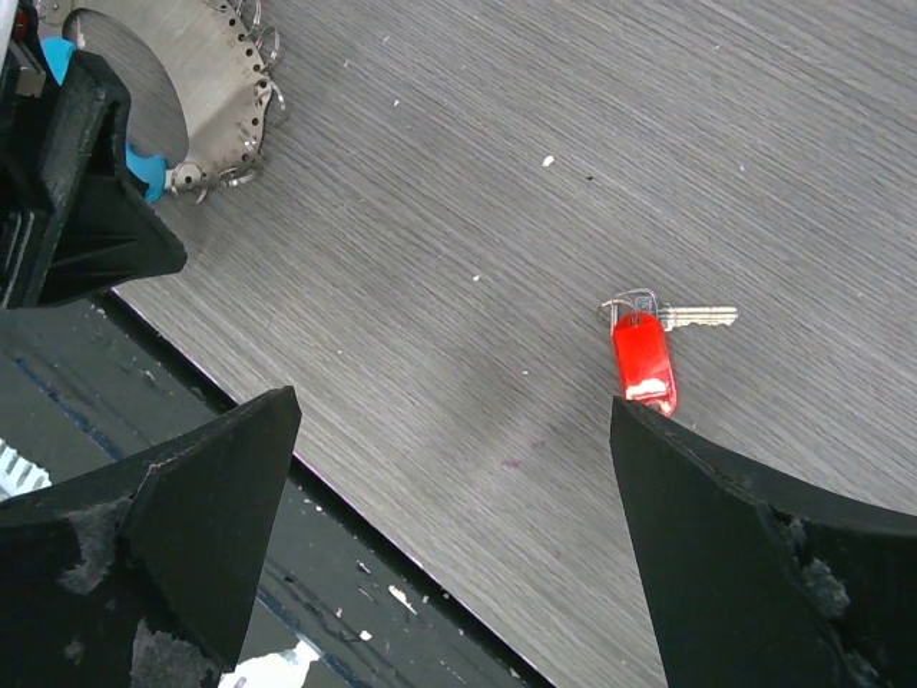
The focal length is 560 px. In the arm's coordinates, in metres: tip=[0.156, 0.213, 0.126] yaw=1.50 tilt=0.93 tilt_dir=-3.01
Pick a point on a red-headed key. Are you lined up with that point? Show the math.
Red-headed key: at (644, 353)
Going straight down, the gripper lands at: (519, 389)
Gap right in the image: about 0.054 m
Gap up in the image: about 0.017 m
Image right, in the arm's axes = (cos(yaw), sin(yaw)) = (cos(1.50), sin(1.50)) = (0.071, 0.997)
Image up, in the arm's axes = (-sin(yaw), cos(yaw)) = (-0.997, 0.071)
Move = gap right * image right + gap up * image up = 0.054 * (0.071, 0.997) + 0.017 * (-0.997, 0.071) = (-0.013, 0.055) m
Target = tip + move = (0.156, 0.213) + (-0.013, 0.055) = (0.143, 0.268) m
Distance to move = sqrt((-0.013)^2 + 0.055^2) = 0.057 m
Lined up (within 0.02 m)? 0.057 >= 0.02, so no
